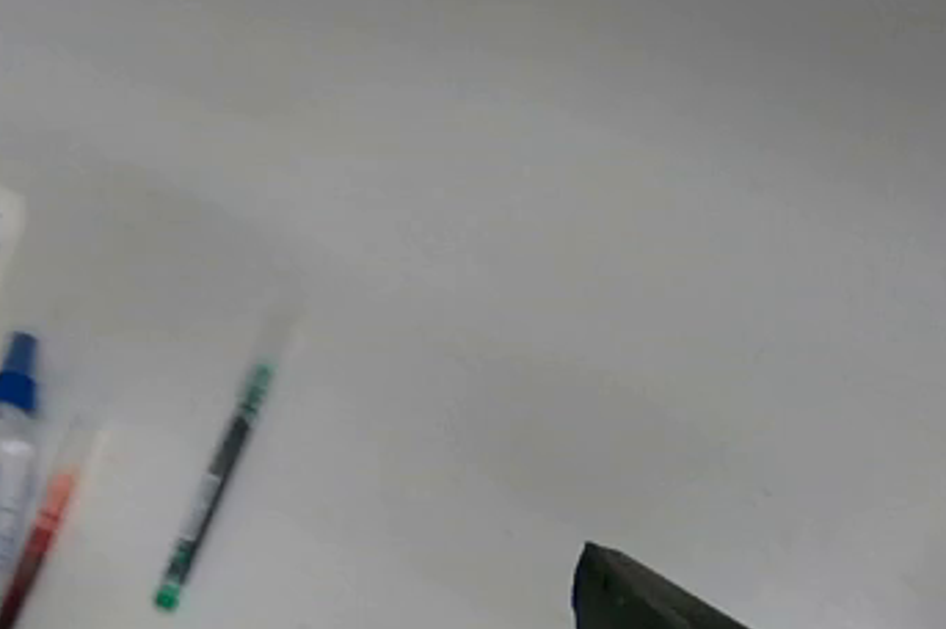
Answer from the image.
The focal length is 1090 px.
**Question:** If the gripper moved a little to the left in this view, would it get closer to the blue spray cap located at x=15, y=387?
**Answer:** Yes.

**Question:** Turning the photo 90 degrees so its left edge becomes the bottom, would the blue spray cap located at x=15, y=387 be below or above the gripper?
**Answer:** Below.

